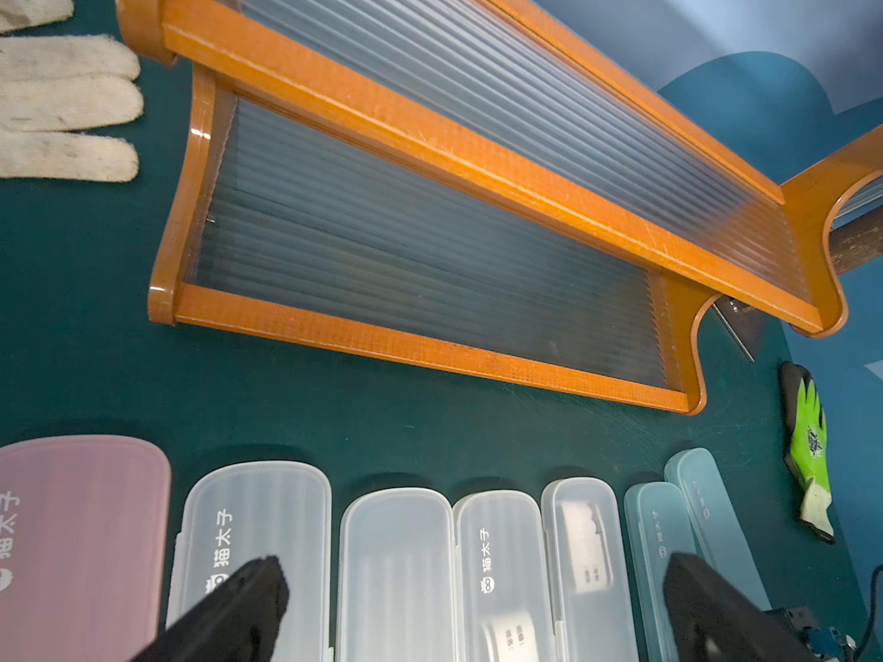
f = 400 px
<question>how far to strafe and how far to raise or lower to aim at the labelled pink case at pixel column 47, row 571
Measure in inches.</question>
<answer>left 7.3 in, down 2.9 in</answer>
<question>Depth reading at the labelled pink case at pixel column 47, row 571 in inches?</question>
<answer>6.8 in</answer>
